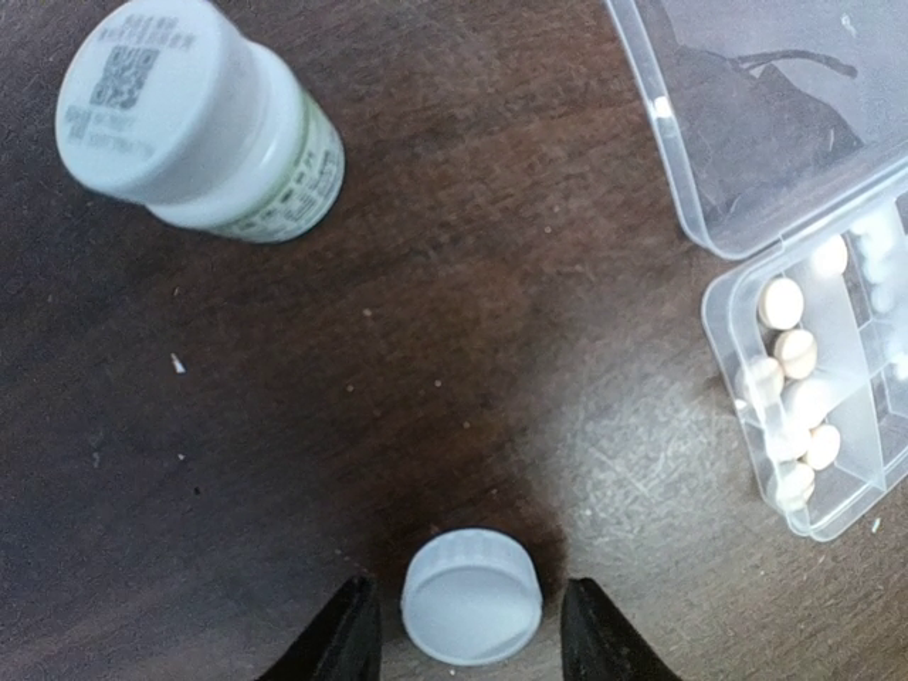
<question>Which of the two, the small bottle at (x=187, y=121) or the white cap at (x=471, y=603), is closer to the fingers of the gripper?
A) the white cap
B) the small bottle</question>
<answer>A</answer>
